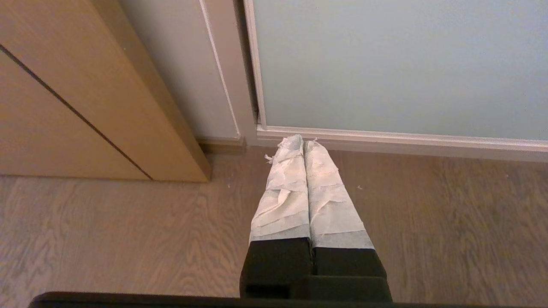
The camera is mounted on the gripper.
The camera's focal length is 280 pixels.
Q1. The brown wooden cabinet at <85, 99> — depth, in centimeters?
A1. 42 cm

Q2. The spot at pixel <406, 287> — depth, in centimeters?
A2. 65 cm

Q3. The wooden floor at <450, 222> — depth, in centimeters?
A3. 71 cm

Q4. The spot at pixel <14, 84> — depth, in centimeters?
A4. 40 cm

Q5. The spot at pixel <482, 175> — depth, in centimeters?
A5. 77 cm

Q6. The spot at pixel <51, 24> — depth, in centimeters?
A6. 30 cm

